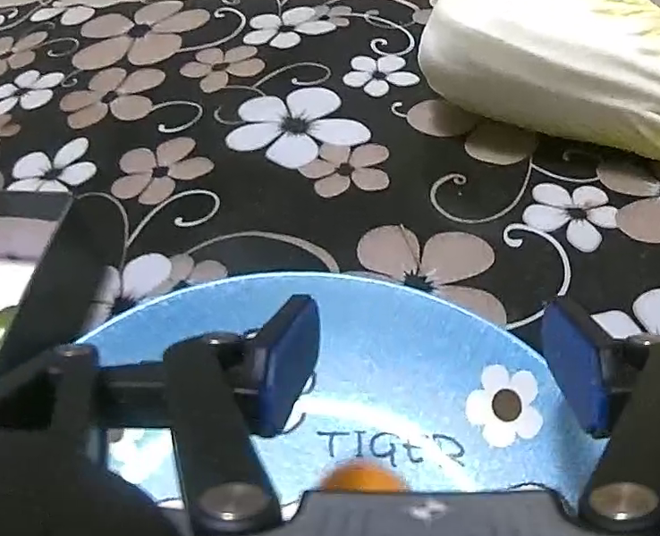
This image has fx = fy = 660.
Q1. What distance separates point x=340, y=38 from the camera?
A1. approx. 412 mm

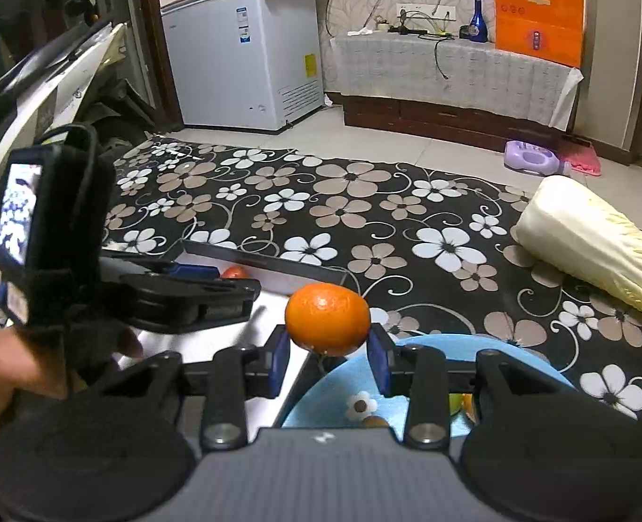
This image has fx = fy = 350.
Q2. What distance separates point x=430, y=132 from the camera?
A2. approx. 1618 mm

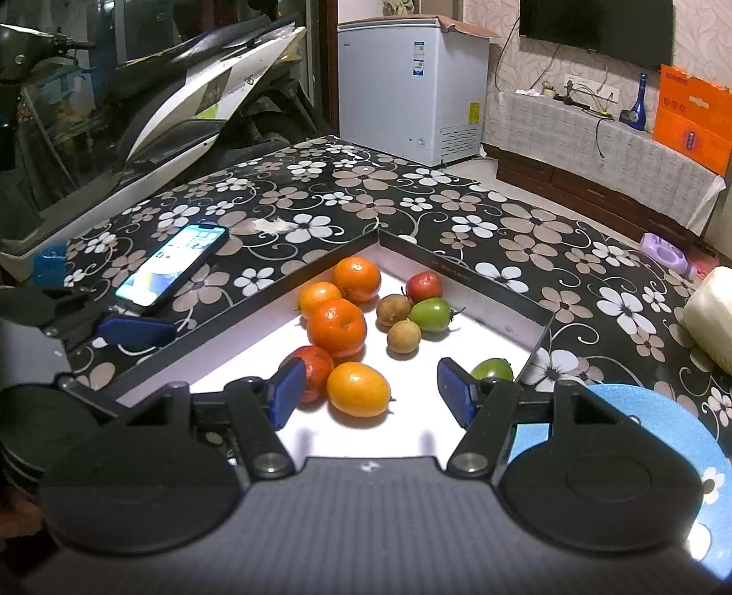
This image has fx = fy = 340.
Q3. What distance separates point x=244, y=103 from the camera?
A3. approx. 1007 mm

